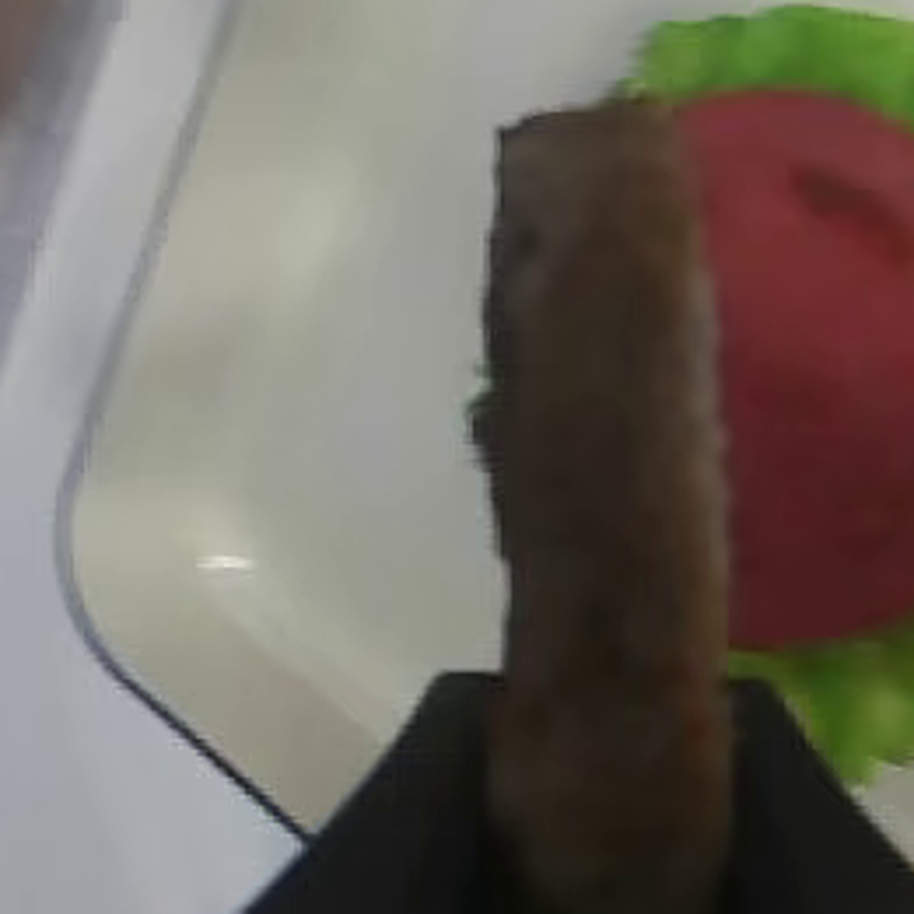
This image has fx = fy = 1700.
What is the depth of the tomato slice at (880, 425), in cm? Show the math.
Actual size ≈ 7.4 cm
Edges: (847, 98), (900, 617)
Apparent size = √((900 - 847)² + (617 - 98)²) = 522 px
Depth = focal length · actual size / apparent size = 1700 · 7.4 / 522 = 24.1 cm
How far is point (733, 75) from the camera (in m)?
0.257
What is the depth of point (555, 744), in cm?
9.3
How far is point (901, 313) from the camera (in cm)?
23.7
